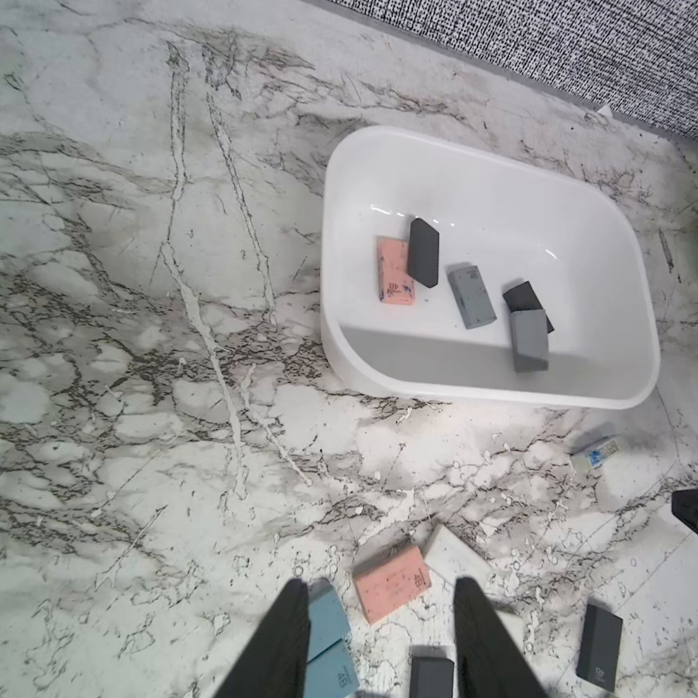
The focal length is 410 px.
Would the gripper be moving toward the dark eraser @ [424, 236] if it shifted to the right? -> Yes.
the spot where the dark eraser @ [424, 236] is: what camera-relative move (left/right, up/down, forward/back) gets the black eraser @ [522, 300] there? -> Left 0.079 meters, up 0.041 meters, back 0.021 meters.
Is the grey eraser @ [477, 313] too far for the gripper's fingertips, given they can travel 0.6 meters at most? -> No.
